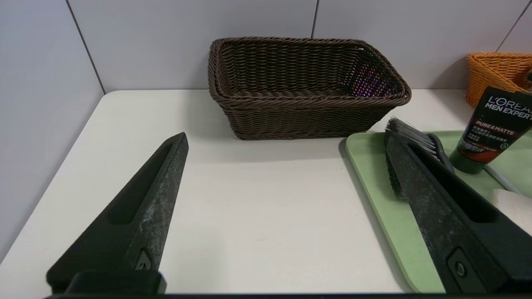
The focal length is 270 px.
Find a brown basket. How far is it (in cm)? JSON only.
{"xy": [307, 83], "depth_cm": 54.1}
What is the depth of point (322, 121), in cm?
40.9
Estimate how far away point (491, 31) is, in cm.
52.5
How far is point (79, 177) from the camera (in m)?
0.370
